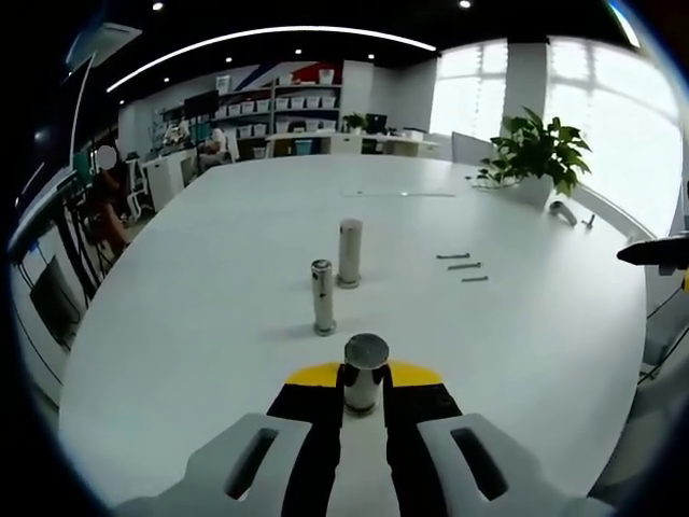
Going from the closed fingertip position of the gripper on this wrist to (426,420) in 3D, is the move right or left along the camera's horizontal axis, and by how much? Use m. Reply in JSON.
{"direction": "right", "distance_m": 0.018}

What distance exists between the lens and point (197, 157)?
2651mm

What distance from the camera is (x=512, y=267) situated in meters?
0.28

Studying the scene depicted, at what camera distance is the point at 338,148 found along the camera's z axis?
2.58 metres

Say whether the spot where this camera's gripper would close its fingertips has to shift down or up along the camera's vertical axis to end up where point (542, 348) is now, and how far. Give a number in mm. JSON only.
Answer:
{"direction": "down", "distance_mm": 26}

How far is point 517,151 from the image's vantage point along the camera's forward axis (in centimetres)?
58.9

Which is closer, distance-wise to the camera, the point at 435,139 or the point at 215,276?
the point at 215,276

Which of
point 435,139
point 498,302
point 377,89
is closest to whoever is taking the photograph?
point 498,302

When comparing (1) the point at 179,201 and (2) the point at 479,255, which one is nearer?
(2) the point at 479,255

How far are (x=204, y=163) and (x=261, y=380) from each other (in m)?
4.28

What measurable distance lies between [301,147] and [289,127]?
1.934ft

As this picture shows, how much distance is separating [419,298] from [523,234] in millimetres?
347

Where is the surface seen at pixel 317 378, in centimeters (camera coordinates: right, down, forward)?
(-1.8, 5.0, 8.8)

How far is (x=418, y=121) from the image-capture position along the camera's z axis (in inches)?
154.08

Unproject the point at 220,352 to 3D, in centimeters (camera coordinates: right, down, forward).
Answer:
(-11.2, 7.2, 14.7)

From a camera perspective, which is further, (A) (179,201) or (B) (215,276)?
(A) (179,201)

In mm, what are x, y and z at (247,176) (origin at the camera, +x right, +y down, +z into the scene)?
(-343, -266, 597)

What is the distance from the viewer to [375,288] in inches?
8.96

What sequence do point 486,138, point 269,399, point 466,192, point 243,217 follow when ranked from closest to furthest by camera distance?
point 269,399 < point 243,217 < point 466,192 < point 486,138

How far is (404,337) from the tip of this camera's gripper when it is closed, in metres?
0.07

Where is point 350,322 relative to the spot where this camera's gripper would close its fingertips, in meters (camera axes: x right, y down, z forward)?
(-0.011, -0.008, 0.073)

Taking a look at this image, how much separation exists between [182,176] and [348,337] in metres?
3.79

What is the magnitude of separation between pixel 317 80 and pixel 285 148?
1830 mm

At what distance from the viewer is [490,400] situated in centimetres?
12.6

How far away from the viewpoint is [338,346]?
168 millimetres

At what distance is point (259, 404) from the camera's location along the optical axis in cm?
12.0

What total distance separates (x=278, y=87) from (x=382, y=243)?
531.3 centimetres
